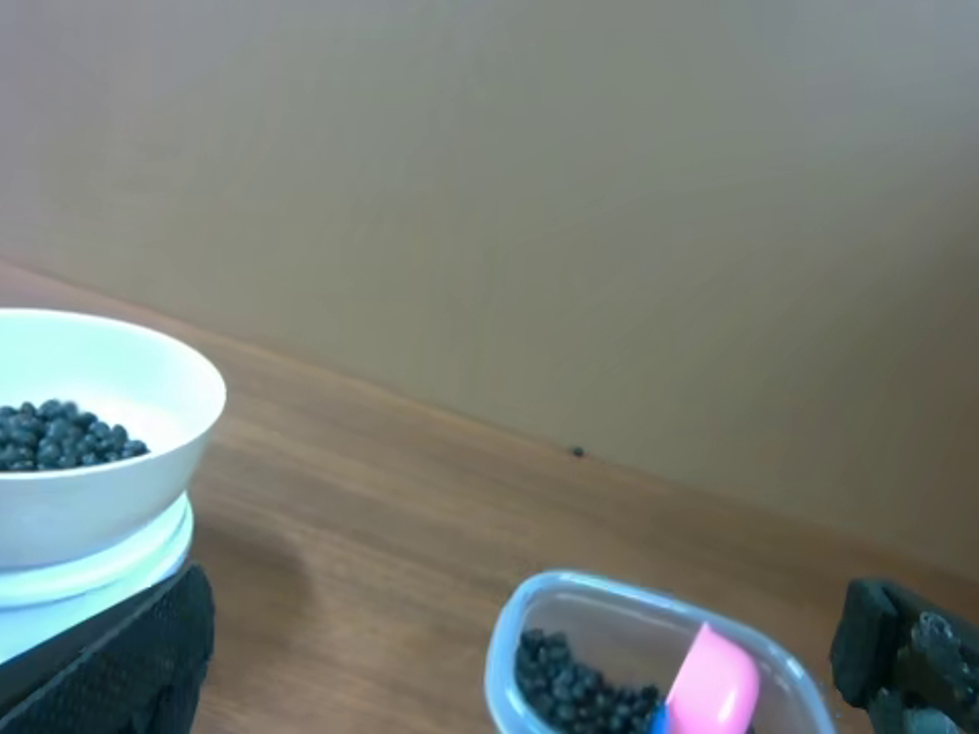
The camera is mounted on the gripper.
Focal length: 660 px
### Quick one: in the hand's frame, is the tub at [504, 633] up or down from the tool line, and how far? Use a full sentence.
For the arm to point straight at the tub at [504, 633], its up/down shift in gripper coordinates is 16.5 cm down.

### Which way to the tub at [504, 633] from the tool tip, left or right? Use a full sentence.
To bring the tool in line with the tub at [504, 633], nudge it left.

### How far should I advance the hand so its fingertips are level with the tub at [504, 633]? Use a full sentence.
Moving straight along its axis, the tool tip reaches the level of the tub at [504, 633] after 15.1 cm.

